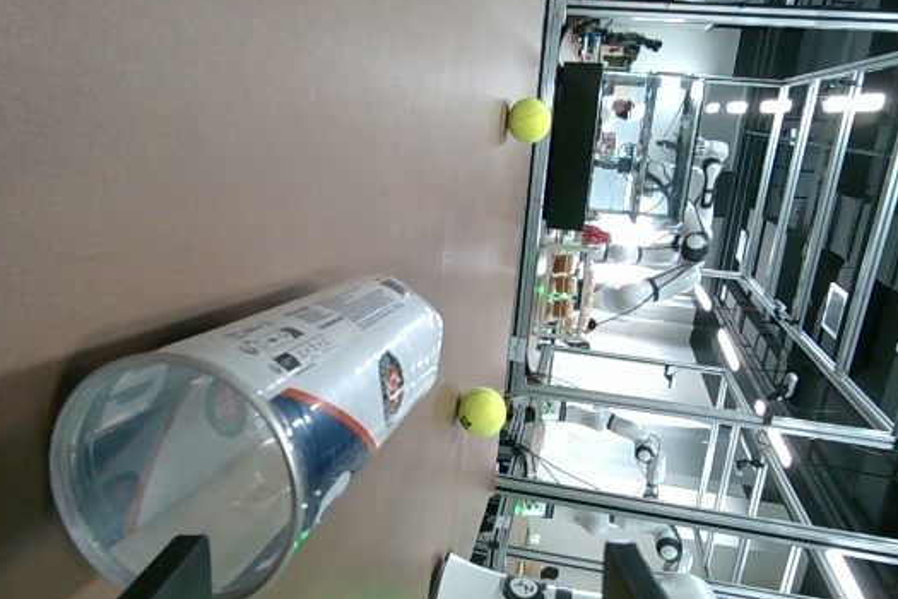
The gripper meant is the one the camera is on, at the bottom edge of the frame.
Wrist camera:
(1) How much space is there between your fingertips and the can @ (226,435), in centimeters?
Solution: Distance is 12.0 centimeters.
